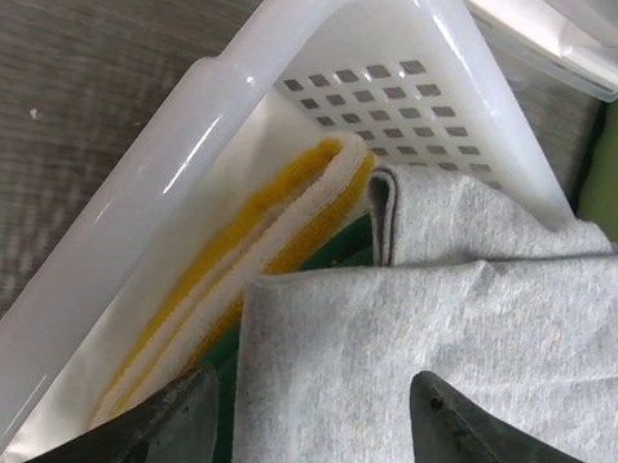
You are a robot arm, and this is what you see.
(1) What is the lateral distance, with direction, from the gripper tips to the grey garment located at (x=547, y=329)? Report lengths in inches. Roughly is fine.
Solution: It comes to 3 inches to the right.
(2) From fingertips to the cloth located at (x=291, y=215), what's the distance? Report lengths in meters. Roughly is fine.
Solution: The gap is 0.07 meters.
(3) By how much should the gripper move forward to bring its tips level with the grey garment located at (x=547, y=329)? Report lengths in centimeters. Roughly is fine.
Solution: About 4 centimeters along the axis.
